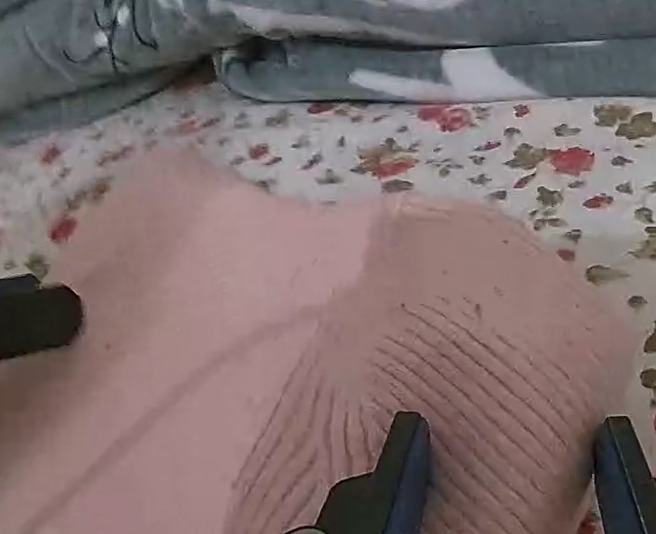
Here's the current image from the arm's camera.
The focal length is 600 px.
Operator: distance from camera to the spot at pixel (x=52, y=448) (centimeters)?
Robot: 19.4
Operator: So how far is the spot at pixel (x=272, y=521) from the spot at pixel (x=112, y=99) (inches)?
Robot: 17.3
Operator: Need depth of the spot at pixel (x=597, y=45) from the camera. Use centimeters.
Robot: 25.8
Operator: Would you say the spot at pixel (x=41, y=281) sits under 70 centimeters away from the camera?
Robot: yes
